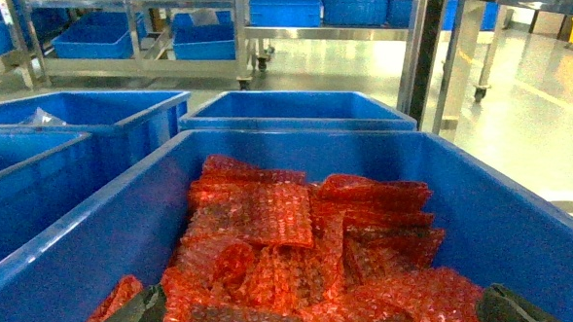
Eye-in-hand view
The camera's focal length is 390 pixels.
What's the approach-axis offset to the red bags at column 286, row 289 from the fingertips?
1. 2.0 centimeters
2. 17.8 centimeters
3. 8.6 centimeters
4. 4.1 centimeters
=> 2
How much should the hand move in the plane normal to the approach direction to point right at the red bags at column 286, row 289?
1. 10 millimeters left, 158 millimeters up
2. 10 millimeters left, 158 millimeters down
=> 2
